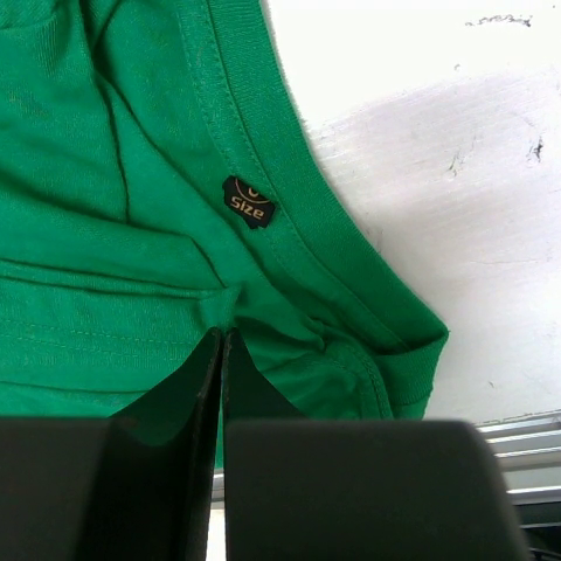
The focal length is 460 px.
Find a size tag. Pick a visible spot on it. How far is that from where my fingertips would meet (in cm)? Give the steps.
Where the fingertips would meet: pixel (224, 338), depth ≈ 14.9 cm
Size tag: pixel (249, 202), depth ≈ 13.9 cm
Forward = object depth − fingertip depth = 13.9 − 14.9 = -1.0 cm
Right of the fingertips ≈ 0.8 cm
Down from the fingertips ≈ -4.2 cm
Distance = √(forward² + right² + down²) = √((-1.0)² + 0.8² + (-4.2)²) = 4.4 cm
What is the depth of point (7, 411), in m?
0.208
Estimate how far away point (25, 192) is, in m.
0.149
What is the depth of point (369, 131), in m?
0.133
